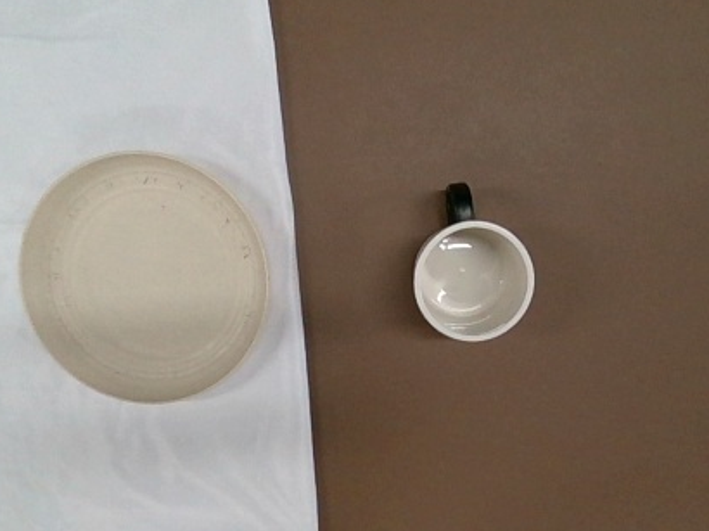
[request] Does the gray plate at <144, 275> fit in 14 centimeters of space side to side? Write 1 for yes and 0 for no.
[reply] 0
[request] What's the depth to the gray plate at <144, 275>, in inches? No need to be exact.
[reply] The gray plate at <144, 275> sits about 24 inches away.
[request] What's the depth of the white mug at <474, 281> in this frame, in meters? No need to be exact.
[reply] 0.60 meters from the camera.
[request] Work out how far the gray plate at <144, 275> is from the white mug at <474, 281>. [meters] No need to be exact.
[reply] Around 0.30 meters, point to point.
